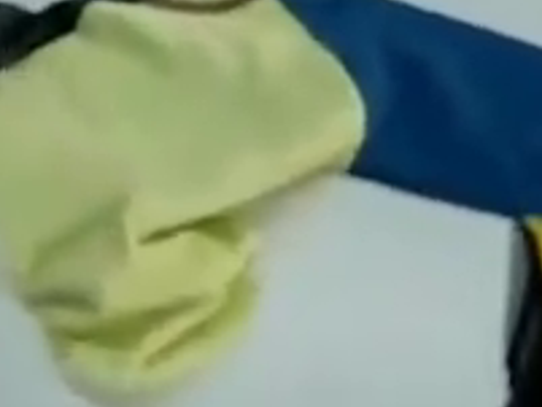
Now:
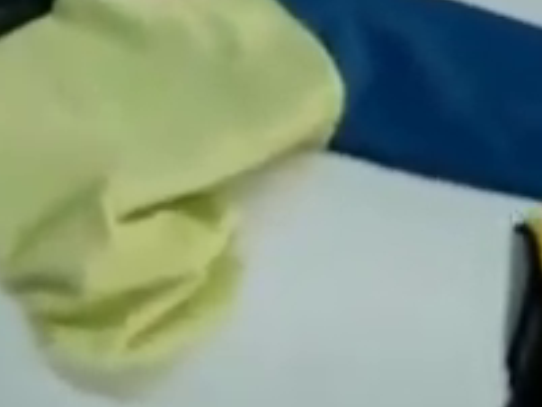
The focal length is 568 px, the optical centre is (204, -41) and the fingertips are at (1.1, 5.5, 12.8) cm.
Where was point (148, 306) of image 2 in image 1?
[166, 325]
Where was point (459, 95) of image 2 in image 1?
[478, 120]
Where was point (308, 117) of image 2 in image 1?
[329, 141]
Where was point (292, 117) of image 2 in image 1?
[313, 140]
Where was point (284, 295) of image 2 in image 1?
[300, 317]
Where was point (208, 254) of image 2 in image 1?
[225, 275]
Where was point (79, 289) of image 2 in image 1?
[97, 306]
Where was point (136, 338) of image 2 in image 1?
[153, 356]
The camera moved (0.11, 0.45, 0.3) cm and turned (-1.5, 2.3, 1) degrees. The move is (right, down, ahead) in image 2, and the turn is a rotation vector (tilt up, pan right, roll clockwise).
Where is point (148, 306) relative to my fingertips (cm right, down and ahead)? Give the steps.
Same point in image 1: (166, 325)
Lens distortion: too large to triangulate
Depth by eye ≈ 22.5 cm
Right of the camera ≈ -2.6 cm
Down from the camera ≈ 15.9 cm
From the fingertips = (right, down, depth) - fingertips = (-2.6, 15.9, 22.5) - (1.1, 5.5, 12.8) = (-3.7, 10.4, 9.7) cm
Between the fingers? no
